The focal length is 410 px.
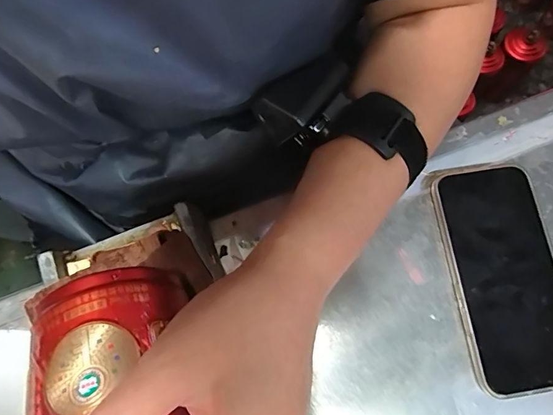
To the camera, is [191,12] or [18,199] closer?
[191,12]

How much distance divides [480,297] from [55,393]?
25.1 cm

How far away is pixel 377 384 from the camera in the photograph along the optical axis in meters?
0.283

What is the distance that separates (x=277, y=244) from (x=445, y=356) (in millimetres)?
170

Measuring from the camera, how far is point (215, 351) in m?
0.171

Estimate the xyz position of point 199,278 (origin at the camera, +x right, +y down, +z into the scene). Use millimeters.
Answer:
(-46, 43, 263)

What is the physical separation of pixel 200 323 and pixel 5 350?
0.682 feet

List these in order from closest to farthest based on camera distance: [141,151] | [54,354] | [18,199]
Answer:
1. [54,354]
2. [141,151]
3. [18,199]

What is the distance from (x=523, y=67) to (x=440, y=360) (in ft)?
2.904

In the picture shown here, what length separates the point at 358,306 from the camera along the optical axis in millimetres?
294

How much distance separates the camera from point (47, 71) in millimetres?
187

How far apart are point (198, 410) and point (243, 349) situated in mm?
31

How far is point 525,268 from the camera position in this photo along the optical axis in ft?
0.915

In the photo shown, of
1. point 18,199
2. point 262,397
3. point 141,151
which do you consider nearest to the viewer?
point 262,397

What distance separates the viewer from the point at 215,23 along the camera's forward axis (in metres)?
0.208

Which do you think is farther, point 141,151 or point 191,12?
point 141,151

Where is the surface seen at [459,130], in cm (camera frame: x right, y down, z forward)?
(14.8, -6.2, 31.6)

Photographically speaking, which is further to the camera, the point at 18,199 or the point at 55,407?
the point at 18,199

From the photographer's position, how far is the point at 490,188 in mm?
297

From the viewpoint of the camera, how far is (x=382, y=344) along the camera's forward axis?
288 millimetres

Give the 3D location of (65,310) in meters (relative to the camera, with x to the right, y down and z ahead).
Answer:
(-0.097, 0.047, 0.205)

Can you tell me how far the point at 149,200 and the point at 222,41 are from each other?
0.143m

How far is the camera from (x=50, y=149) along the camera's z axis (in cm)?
32.5
